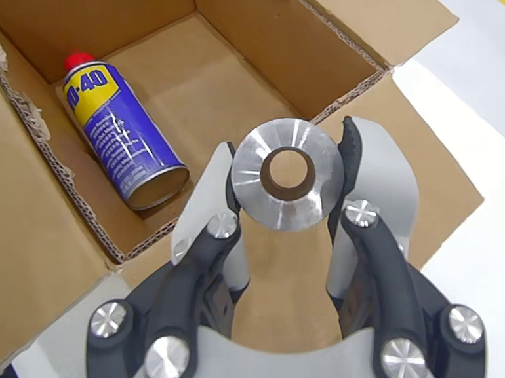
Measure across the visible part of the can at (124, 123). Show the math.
Physical size ≈ 6.1 cm
Endpoints: (91, 147), (144, 110)
Apparent size = √((144 - 91)² + (147 - 110)²) = 65 px
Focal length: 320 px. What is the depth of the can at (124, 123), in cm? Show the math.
Distance = focal length · physical size / apparent size = 320 · 6.1 / 65 = 30.0 cm
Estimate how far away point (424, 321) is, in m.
0.074
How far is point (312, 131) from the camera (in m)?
0.111
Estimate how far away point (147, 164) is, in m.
0.288
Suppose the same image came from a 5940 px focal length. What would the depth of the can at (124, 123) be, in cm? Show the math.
Distance = focal length · physical size / apparent size = 5940 · 6.1 / 65 = 557.4 cm
